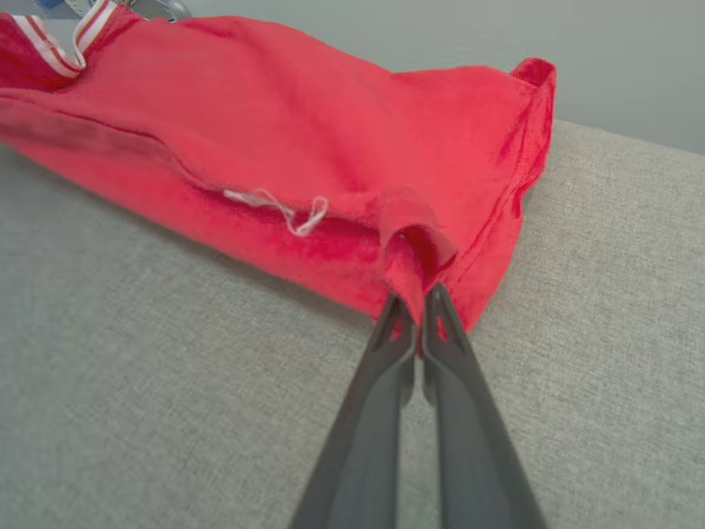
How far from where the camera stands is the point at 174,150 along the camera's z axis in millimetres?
208

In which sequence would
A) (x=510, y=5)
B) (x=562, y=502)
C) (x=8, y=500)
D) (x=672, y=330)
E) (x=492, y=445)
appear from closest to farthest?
1. (x=492, y=445)
2. (x=562, y=502)
3. (x=672, y=330)
4. (x=8, y=500)
5. (x=510, y=5)

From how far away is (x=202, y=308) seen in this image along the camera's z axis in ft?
0.66

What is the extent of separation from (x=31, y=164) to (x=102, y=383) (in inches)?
7.44

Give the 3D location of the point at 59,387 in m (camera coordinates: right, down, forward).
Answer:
(-0.137, 0.058, 0.197)

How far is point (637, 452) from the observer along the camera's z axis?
0.14 metres

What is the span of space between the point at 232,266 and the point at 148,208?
0.06 m

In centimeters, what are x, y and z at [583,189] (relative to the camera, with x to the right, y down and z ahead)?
(13.1, -4.3, 20.5)

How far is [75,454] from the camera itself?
0.18 m

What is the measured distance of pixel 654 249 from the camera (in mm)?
178

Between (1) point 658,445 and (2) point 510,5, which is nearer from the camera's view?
(1) point 658,445

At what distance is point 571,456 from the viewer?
0.14 metres

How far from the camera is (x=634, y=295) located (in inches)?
6.57

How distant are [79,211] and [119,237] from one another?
0.134 feet

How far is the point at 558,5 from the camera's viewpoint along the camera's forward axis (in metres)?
0.33

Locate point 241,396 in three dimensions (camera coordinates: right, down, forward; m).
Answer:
(-0.047, 0.057, 0.176)

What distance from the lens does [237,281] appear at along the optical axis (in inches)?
8.08

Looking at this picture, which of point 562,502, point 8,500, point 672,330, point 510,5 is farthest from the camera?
point 510,5

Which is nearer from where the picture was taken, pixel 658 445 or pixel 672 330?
pixel 658 445

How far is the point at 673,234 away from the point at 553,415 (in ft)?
0.40

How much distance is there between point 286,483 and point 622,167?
9.56 inches

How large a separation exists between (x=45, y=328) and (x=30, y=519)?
0.09 m

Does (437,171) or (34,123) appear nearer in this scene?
(437,171)
